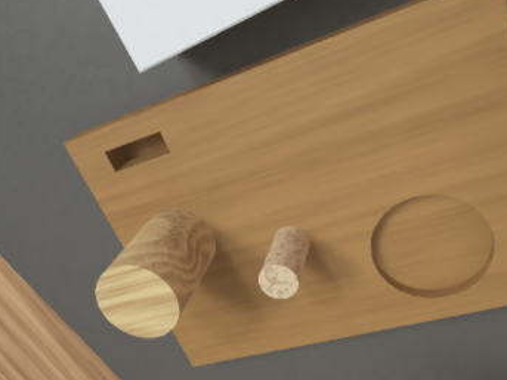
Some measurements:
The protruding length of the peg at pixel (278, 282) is 0.8 in.
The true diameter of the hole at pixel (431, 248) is 1.2 in.
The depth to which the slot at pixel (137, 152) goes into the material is 0.4 in.
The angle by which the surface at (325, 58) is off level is 0 degrees.
